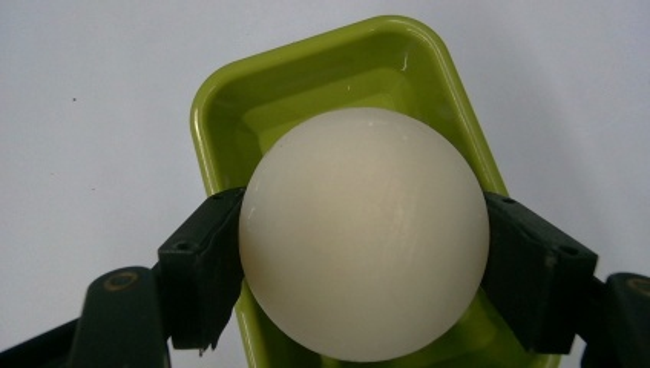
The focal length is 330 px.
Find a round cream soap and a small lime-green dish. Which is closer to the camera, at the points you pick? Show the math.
Round cream soap: at (364, 230), depth: about 6.6 cm
Small lime-green dish: at (376, 65), depth: about 12.8 cm
Depths: 6.6 < 12.8
Closer: round cream soap
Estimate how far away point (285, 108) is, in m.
0.133
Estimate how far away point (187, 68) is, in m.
0.159
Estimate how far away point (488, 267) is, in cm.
7.9
